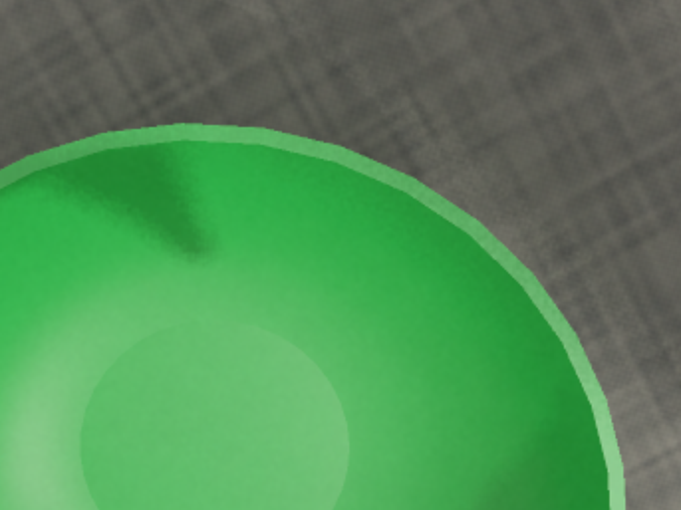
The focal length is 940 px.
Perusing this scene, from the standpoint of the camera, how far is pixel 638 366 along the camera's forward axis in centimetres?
24.1

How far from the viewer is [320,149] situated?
17.1 centimetres

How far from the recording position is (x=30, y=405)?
8.80 inches

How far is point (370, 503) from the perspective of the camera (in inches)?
9.32

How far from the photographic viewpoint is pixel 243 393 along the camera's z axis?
0.230 meters

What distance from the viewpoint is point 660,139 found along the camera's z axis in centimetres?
23.0

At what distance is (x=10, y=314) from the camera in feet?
0.686
